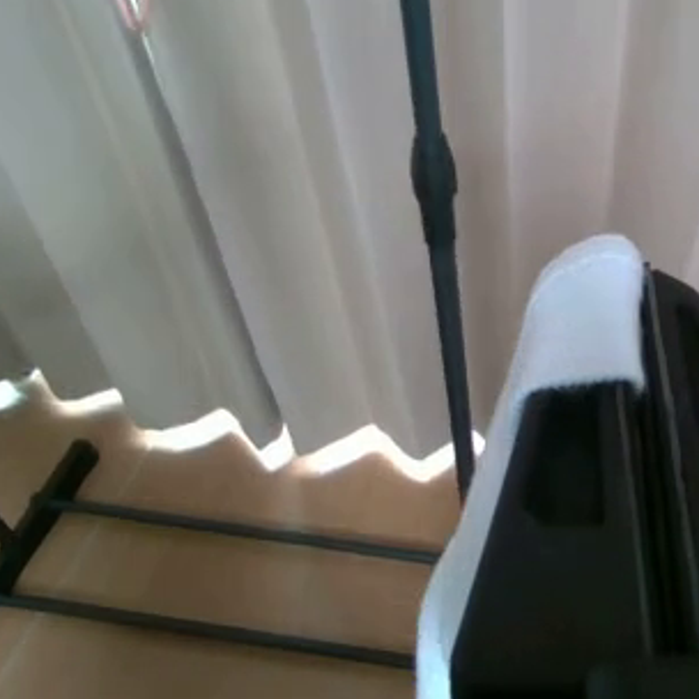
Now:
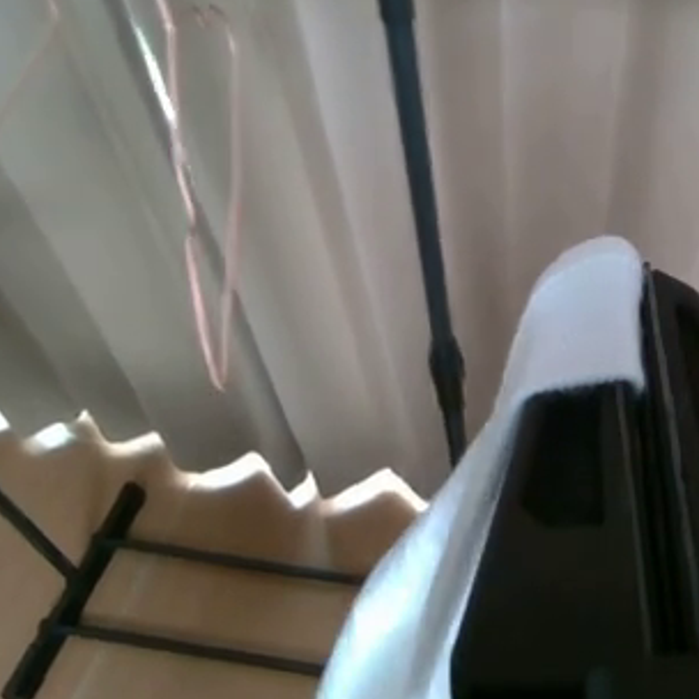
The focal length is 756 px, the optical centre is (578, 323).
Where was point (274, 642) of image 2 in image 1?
[239, 612]
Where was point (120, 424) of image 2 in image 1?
[76, 381]
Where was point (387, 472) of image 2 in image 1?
[372, 429]
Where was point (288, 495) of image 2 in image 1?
[259, 453]
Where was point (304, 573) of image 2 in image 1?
[277, 537]
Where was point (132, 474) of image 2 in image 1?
[84, 433]
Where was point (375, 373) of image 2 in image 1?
[359, 288]
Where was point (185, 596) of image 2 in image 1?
[137, 562]
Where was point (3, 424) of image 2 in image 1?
out of view
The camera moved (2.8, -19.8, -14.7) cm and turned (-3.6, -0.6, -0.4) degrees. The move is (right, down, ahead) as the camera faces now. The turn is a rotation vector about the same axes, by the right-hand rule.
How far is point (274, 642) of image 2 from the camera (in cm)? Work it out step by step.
Match in image 1: (239, 612)
Lens distortion: small
With the camera's turn undone = (239, 612) rotated by (3.6, 0.6, 0.4) degrees = (254, 555)
Disparity in y = 555 - 642 = -87 px
Pixels from centre = 555 - 323 = 232 px
Depth = (focal length · move down - pixels from centre · move ahead) / disparity = (756 · (-19.8) - 232 · (-14.7)) / (-87) = (-14968.8 - (-3410.4)) / (-87) = -11558.4 / (-87) = 132.9 cm
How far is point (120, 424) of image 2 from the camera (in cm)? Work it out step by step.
Match in image 1: (76, 381)
Lens distortion: too large to triangulate
Depth ≈ 149.1 cm
